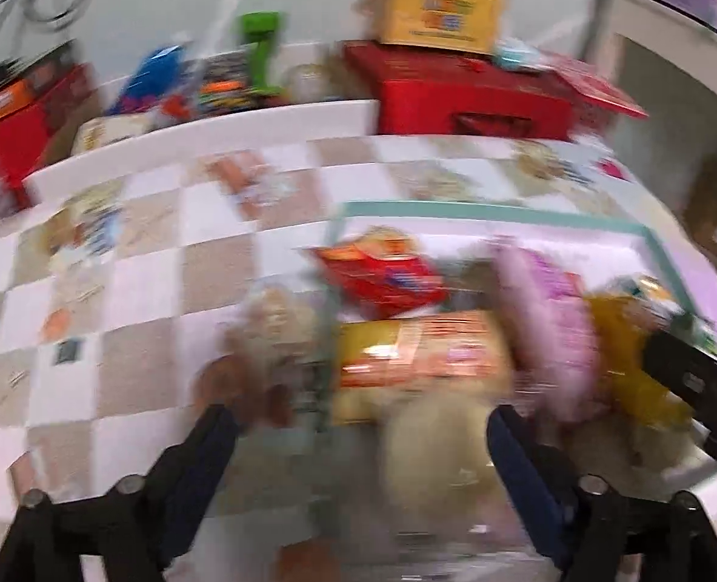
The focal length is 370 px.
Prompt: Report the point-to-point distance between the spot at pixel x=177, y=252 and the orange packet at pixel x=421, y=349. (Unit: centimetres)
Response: Approx. 20.0cm

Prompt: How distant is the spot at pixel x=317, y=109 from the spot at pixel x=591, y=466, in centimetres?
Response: Approx. 39.3cm

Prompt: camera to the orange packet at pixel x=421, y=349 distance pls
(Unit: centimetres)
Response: Approx. 17.5cm

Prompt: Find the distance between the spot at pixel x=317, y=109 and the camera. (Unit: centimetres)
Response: Approx. 35.9cm

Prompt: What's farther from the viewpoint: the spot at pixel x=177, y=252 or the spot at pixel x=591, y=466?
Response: The spot at pixel x=177, y=252

